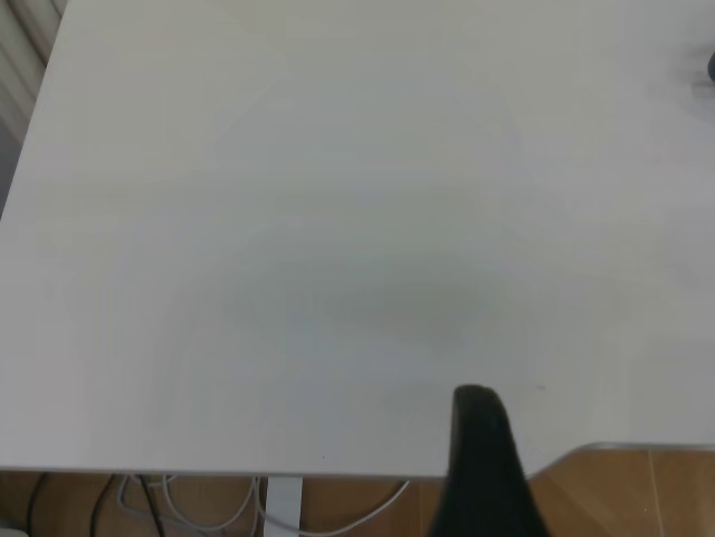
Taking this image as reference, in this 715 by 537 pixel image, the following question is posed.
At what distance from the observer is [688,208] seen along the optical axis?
1.743ft

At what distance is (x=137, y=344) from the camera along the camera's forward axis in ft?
1.661

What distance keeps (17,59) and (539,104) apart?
1.649 feet

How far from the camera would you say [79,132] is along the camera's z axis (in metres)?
0.590

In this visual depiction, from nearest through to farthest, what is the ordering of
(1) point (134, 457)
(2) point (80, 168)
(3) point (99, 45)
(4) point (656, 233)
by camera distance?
(1) point (134, 457)
(4) point (656, 233)
(2) point (80, 168)
(3) point (99, 45)

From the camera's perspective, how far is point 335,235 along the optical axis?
0.537 metres

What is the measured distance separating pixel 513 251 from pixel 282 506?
1353mm

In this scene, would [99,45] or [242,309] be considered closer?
[242,309]

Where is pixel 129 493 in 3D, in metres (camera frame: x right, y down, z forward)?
(-0.563, 0.519, 1.647)

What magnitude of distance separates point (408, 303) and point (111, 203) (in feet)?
0.839

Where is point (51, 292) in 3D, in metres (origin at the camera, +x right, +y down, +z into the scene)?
(-0.239, 0.012, 0.527)

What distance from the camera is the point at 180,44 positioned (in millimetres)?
627

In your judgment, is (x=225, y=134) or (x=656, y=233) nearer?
(x=656, y=233)

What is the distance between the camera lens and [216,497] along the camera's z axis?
1.673 metres

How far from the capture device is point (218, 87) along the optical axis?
603 mm

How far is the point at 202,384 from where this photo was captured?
1.612 feet

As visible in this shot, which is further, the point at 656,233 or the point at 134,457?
the point at 656,233

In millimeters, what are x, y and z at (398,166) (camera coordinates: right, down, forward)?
(27, -91, 561)

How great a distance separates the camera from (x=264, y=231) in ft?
1.775

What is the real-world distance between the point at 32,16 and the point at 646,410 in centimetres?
66.2

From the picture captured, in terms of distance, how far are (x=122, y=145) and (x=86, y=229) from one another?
82 mm

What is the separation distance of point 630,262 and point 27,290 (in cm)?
45.8

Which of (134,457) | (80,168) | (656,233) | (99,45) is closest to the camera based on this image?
(134,457)
